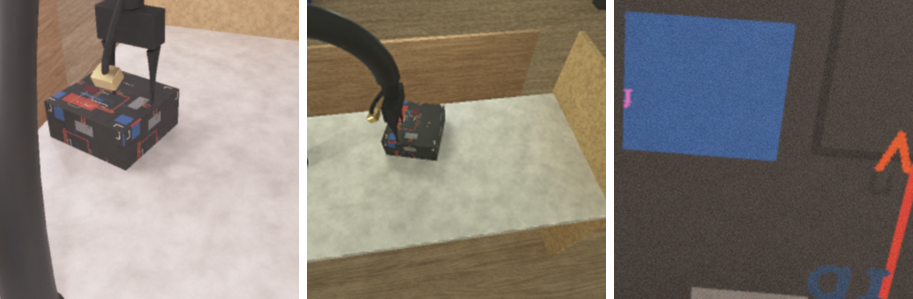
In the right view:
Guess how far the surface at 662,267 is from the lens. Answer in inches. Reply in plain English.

The camera sees the surface at 662,267 at a depth of 4.7 inches.

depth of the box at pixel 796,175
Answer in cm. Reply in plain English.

From where the picture was taken, the box at pixel 796,175 is about 11.3 centimeters away.

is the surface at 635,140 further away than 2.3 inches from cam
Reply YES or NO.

YES

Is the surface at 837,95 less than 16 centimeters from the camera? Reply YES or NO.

YES

